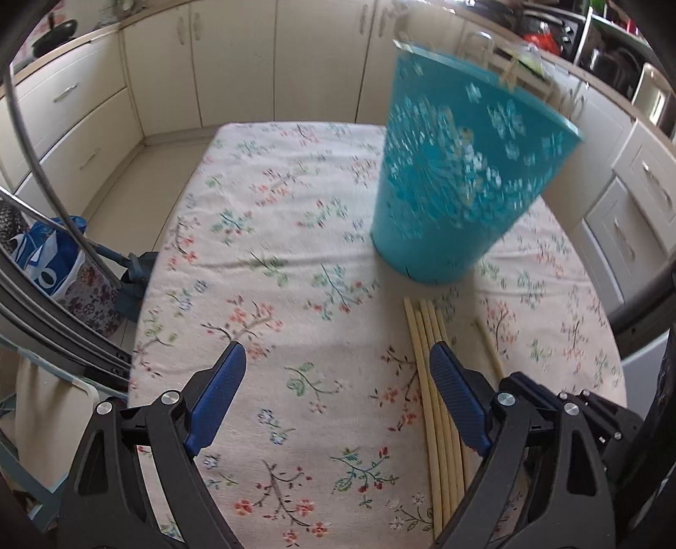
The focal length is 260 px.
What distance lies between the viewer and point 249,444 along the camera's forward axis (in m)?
0.125

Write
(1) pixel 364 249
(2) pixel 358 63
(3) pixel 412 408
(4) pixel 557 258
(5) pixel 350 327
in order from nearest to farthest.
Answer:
(3) pixel 412 408 < (5) pixel 350 327 < (1) pixel 364 249 < (4) pixel 557 258 < (2) pixel 358 63

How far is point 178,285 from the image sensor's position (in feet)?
0.576

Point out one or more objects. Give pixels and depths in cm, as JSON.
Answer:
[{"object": "blurred basket", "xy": [459, 182], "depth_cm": 12.0}]

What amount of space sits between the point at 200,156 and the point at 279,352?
1.175m

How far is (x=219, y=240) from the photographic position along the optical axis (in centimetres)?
20.4

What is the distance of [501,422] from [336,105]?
4.018 feet

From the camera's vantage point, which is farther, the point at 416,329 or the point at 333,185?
the point at 333,185

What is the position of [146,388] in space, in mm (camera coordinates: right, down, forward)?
(-128, 76, 128)

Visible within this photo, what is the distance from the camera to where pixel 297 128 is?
0.324 m

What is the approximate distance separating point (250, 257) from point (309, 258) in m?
0.048

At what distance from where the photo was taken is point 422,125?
0.370 ft

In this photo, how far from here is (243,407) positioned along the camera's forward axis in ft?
0.451

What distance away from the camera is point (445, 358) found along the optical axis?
9.9 centimetres

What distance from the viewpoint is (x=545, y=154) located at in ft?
0.281

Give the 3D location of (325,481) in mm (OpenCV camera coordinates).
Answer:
(-6, 122, 118)

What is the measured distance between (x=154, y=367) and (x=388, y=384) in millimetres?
161

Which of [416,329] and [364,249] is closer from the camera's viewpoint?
[416,329]
